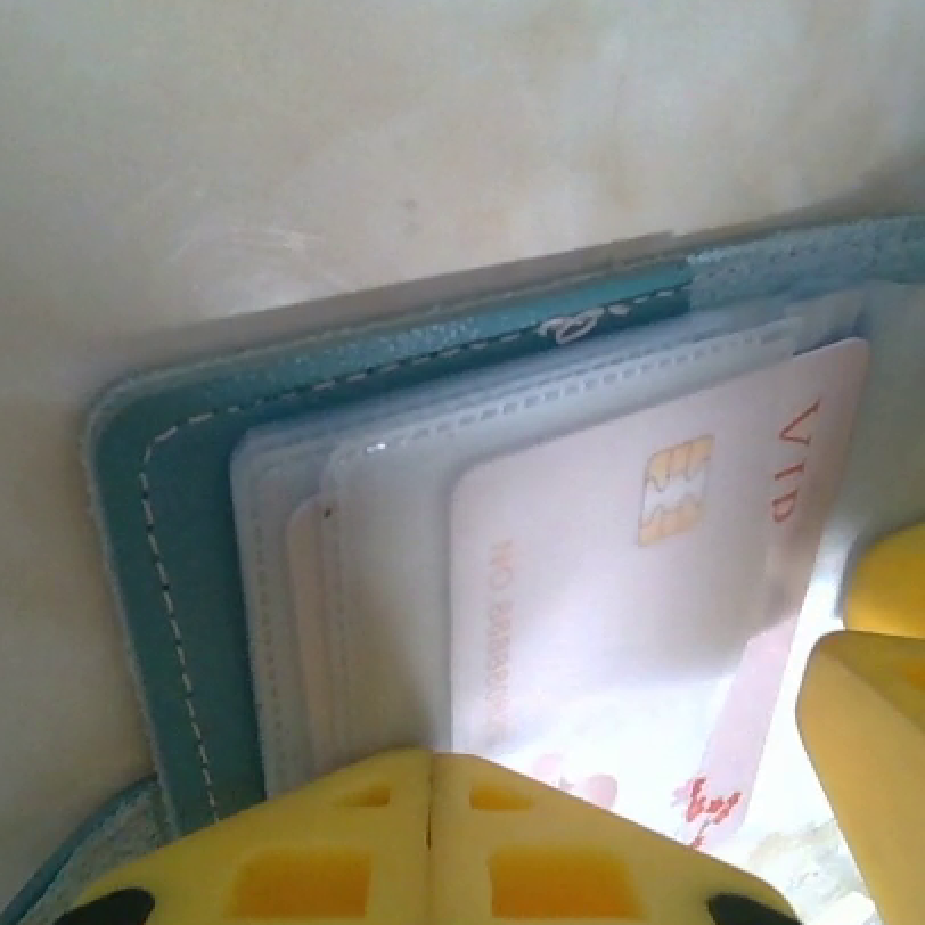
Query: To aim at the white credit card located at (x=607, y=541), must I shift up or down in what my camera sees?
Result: up
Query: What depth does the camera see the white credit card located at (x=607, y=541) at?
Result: approx. 9.2cm
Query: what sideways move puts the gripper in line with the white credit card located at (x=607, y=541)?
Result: right 1.8cm
